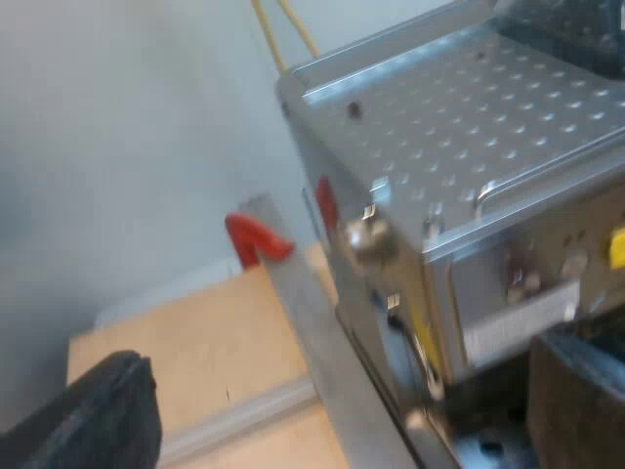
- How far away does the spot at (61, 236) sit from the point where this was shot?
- Depth: 87.3 cm.
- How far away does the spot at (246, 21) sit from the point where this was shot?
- Depth: 79.0 cm.
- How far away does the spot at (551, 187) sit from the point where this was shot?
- Depth: 29.0 cm.
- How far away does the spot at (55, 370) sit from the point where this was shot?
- Depth: 97.7 cm.
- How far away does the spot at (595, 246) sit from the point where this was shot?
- Depth: 31.7 cm.
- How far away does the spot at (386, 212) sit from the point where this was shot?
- Depth: 31.0 cm.
